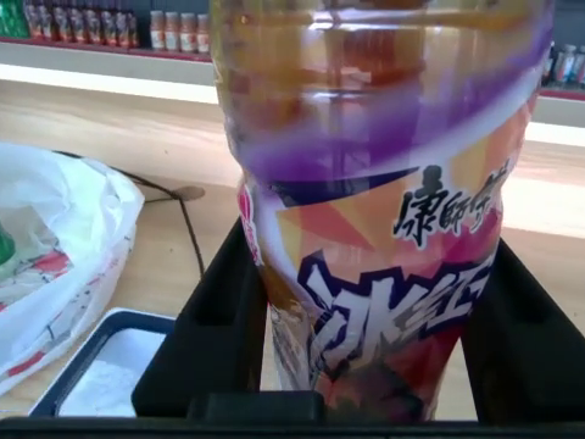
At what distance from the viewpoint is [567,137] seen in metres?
0.363

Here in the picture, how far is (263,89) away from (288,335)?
0.057m

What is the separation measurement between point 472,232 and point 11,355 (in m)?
0.355

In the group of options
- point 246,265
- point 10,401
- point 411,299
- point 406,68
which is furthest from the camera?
point 10,401

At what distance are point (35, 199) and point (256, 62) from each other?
0.499 meters

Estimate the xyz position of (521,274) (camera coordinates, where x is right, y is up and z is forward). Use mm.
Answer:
(51, -13, 86)

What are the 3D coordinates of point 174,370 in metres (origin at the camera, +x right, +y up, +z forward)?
(-0.021, -0.027, 0.073)

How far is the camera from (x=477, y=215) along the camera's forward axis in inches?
2.72

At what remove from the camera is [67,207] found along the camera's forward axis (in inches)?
18.51

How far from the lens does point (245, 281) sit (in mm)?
92

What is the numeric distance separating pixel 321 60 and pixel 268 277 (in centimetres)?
4.8

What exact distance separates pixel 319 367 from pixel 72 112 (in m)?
0.653

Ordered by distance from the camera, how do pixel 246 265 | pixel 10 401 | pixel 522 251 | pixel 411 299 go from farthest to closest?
pixel 522 251 > pixel 10 401 > pixel 246 265 > pixel 411 299

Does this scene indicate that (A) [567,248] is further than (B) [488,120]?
Yes

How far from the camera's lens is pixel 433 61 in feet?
0.176

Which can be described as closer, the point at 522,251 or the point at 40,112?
the point at 522,251

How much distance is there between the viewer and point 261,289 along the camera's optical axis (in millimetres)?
95

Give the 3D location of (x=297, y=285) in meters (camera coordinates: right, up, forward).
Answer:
(0.001, -0.013, 0.080)

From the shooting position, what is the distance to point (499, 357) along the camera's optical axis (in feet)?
0.244

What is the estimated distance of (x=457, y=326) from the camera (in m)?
0.085

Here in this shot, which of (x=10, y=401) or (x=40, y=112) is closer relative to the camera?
(x=10, y=401)

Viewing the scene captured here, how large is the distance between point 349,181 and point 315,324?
0.113 ft

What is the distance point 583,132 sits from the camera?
1.169 ft
